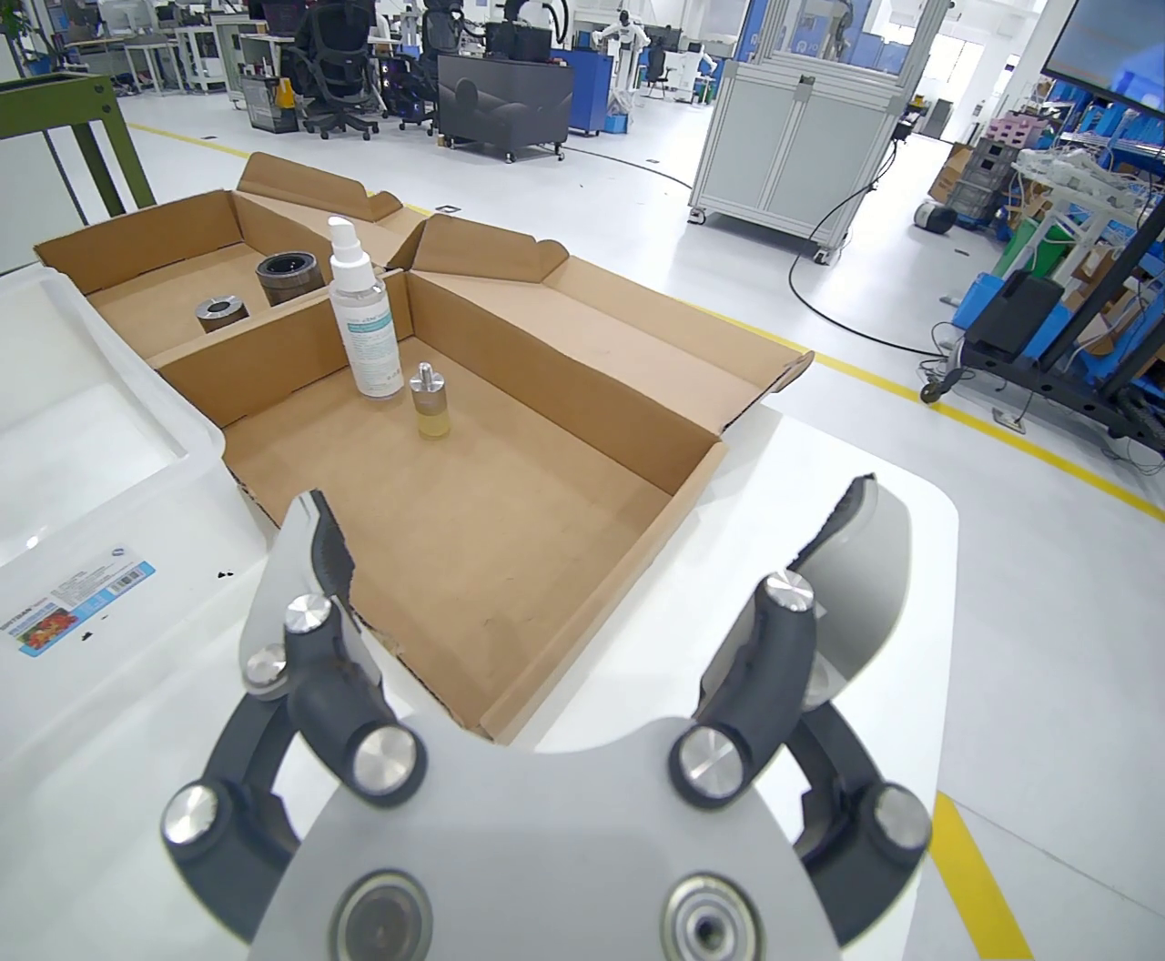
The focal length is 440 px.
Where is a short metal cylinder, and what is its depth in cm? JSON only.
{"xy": [288, 275], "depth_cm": 36.7}
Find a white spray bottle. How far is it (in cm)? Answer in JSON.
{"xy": [361, 308], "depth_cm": 31.4}
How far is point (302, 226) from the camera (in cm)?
45.3
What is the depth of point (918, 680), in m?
0.253
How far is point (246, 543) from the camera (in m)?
0.256
